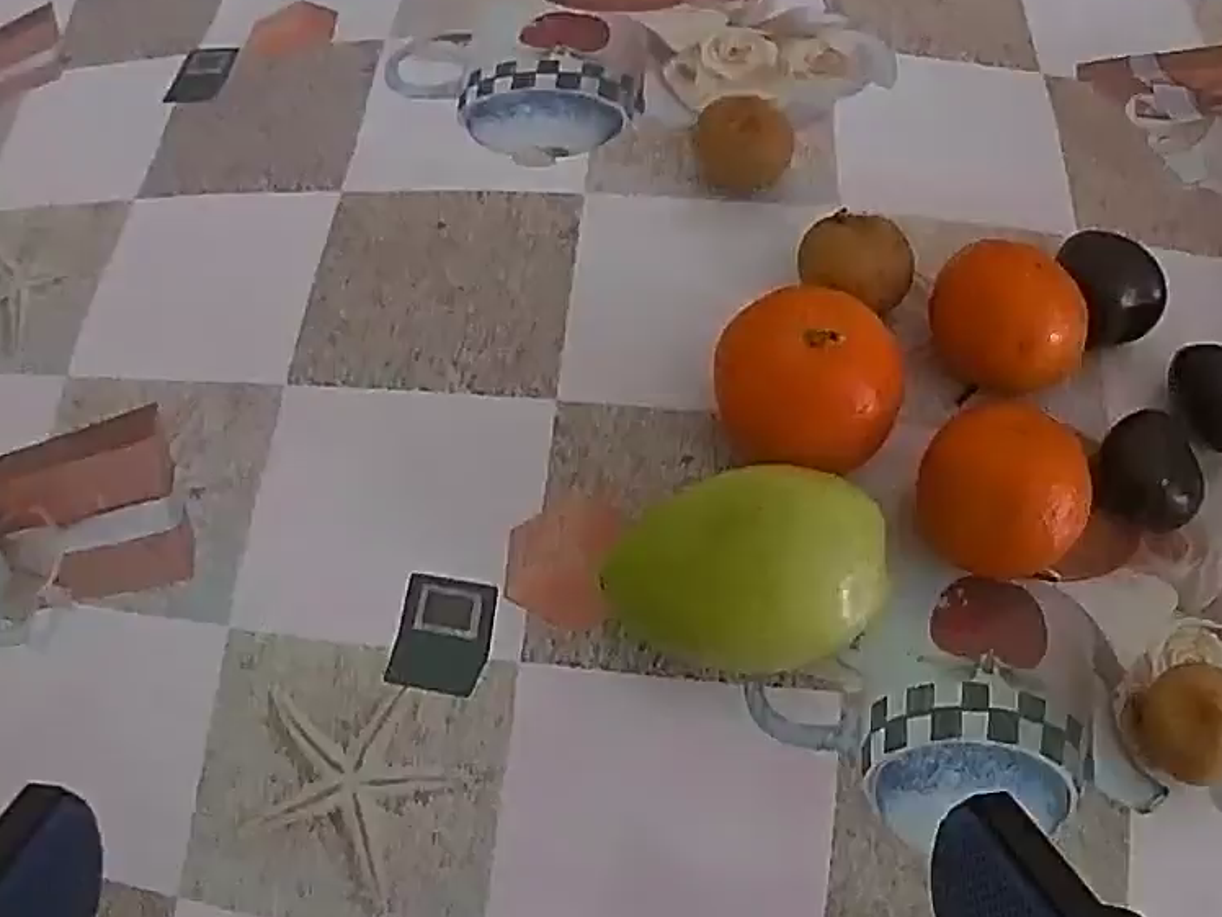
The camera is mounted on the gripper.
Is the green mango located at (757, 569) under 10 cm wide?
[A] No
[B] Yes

B

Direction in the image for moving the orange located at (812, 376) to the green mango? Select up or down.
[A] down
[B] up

A

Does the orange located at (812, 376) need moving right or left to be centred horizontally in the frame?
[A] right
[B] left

B

